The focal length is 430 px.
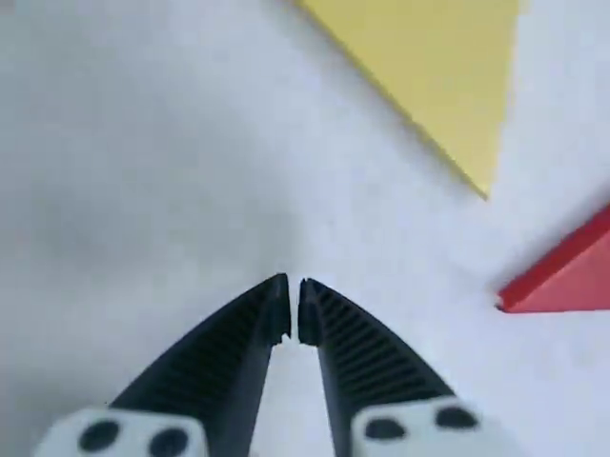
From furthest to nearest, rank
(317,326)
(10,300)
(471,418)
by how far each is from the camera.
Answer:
(10,300) → (317,326) → (471,418)

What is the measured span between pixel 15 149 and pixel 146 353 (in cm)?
7.2

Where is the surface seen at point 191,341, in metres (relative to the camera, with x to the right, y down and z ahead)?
(-0.028, 0.026, 0.098)

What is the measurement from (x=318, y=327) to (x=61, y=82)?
92mm

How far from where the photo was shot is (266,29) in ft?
0.36

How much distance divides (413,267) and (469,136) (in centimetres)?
4.2

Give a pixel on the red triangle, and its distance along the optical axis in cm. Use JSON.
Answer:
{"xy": [562, 276], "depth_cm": 12.3}

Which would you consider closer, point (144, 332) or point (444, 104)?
point (444, 104)

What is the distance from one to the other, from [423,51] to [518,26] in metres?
0.03

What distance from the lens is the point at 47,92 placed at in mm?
113

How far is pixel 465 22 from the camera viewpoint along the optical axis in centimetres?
10.1

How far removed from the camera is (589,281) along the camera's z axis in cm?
12.3

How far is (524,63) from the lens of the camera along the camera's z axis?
0.367 feet

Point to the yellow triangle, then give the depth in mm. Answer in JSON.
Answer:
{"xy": [434, 67], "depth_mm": 105}

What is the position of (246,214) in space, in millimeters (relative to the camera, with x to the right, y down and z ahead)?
(-20, -4, 125)

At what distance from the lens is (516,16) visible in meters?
0.10

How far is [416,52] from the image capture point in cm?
10.3

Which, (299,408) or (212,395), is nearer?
(212,395)

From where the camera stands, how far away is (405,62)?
0.341ft
